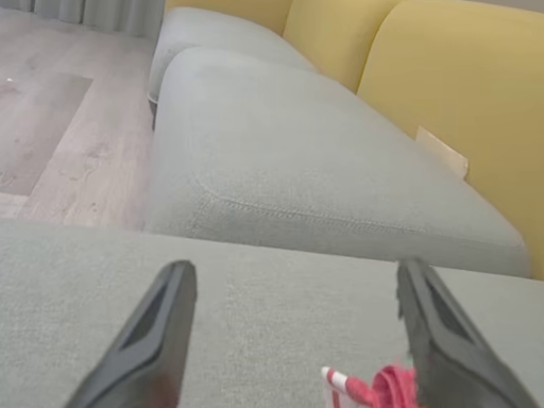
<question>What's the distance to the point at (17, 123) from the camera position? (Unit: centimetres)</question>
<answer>Approximately 162.7 cm.</answer>
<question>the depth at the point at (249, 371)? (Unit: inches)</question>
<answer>11.9 in, roughly.</answer>
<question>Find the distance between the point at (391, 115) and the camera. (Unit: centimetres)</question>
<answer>144.7 cm, roughly.</answer>
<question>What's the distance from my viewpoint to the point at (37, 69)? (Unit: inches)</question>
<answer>I'd estimate 88.6 in.</answer>
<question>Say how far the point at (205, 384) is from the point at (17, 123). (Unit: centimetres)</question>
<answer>About 157.0 cm apart.</answer>
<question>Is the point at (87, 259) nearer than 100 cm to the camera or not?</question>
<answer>Yes</answer>
